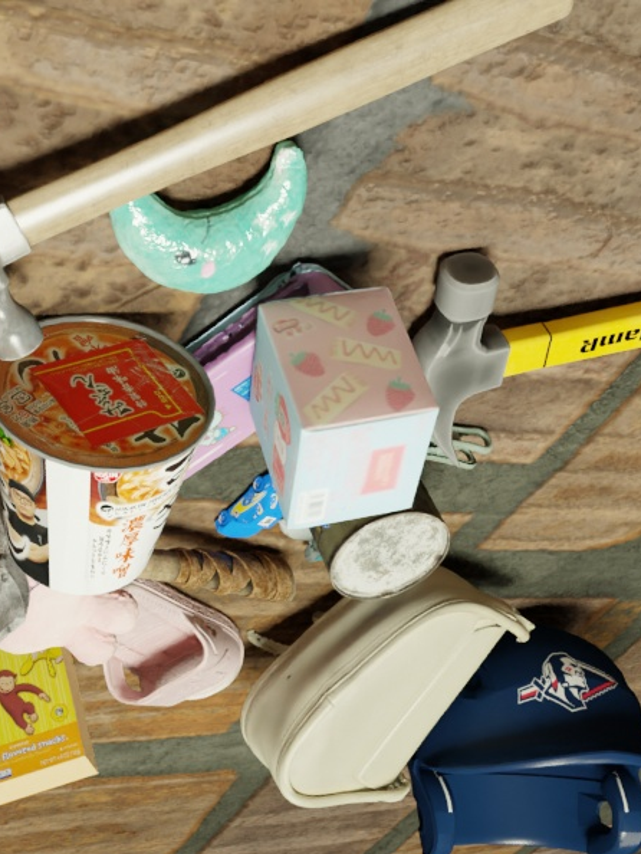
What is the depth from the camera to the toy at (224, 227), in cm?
68.7
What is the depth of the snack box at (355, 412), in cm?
74.2
